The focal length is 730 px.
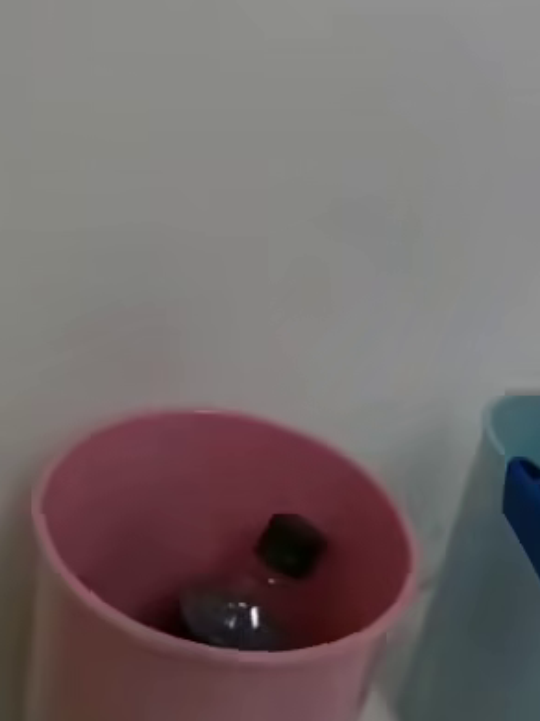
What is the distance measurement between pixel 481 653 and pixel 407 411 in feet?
0.501

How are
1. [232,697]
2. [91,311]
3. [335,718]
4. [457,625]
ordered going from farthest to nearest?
[457,625] → [91,311] → [335,718] → [232,697]

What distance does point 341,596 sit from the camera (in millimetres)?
376

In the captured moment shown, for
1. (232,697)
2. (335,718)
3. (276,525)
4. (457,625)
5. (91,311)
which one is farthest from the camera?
(457,625)

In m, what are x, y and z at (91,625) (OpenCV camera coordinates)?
(-0.062, 0.091, 0.260)

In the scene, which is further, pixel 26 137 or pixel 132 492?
pixel 132 492

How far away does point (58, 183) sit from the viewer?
0.303 m

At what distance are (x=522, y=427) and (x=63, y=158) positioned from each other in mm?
352

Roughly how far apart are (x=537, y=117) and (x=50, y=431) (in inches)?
13.90

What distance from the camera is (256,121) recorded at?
345 millimetres

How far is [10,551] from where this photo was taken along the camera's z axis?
1.225 ft

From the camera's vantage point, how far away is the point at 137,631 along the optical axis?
0.251 meters

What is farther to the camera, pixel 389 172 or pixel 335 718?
pixel 389 172

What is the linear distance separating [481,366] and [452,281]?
88 mm

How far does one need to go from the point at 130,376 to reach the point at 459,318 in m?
0.243

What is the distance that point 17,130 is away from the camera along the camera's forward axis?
283mm

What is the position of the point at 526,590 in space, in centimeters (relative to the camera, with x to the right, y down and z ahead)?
(13.6, 12.2, 40.9)

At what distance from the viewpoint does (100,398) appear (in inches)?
14.34

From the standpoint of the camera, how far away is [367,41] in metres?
0.362

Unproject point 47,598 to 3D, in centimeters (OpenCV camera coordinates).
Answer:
(-8.5, 8.9, 28.2)

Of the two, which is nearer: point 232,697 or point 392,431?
point 232,697

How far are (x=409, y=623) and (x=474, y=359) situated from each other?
0.216m

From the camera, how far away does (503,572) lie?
0.420 m
